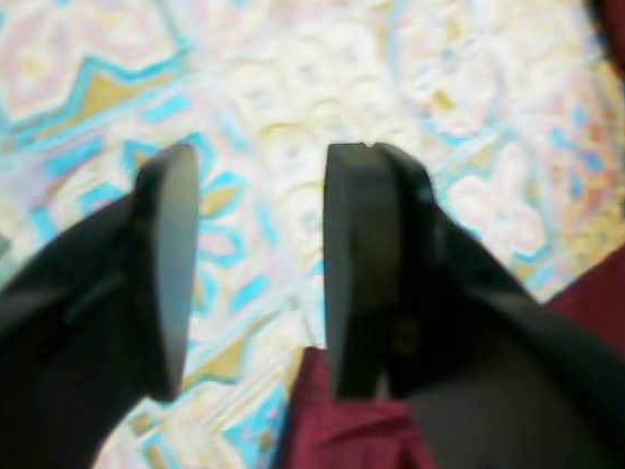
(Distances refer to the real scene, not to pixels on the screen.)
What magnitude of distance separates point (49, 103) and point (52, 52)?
0.02m

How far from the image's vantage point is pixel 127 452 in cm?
20.6

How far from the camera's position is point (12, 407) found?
6.8 cm

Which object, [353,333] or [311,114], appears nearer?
[353,333]

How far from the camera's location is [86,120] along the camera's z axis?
20.2 cm

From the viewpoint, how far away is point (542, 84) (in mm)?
372

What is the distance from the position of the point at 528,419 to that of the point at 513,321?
1.2 centimetres

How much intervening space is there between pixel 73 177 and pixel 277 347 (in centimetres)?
10.4

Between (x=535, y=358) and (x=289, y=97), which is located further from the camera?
(x=289, y=97)

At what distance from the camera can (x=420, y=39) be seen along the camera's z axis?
30.8 centimetres

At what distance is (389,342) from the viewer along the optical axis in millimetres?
93

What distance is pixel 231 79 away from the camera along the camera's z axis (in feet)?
0.79

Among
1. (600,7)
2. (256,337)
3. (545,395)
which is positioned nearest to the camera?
(545,395)

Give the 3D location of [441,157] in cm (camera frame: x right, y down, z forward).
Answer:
(6.6, -4.0, 31.3)

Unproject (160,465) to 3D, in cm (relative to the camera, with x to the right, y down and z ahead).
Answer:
(-5.4, 8.2, 21.3)

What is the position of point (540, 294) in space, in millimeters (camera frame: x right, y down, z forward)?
(132, 35, 359)

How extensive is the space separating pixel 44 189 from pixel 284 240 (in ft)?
0.32

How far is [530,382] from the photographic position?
70mm

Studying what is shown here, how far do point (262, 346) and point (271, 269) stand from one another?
31 mm

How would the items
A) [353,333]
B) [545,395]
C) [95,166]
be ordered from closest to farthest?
[545,395], [353,333], [95,166]

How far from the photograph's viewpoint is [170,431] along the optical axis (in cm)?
21.6

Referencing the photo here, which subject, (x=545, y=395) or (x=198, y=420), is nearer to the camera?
(x=545, y=395)

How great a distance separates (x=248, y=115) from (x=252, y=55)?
0.084 feet
